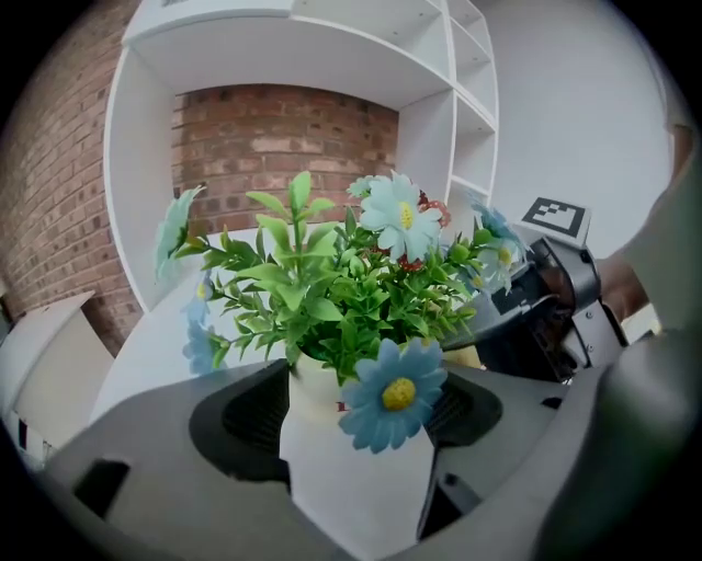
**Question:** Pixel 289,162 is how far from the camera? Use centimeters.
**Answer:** Estimated at 44.5 cm.

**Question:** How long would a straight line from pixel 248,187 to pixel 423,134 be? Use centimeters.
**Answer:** approx 55.8 cm

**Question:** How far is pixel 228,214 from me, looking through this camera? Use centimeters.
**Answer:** Pixel 228,214 sits about 43.4 cm away.

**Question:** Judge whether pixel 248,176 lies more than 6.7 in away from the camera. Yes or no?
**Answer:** yes

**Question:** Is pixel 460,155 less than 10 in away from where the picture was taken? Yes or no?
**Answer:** no

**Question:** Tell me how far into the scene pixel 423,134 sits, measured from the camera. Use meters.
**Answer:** Roughly 0.373 m.

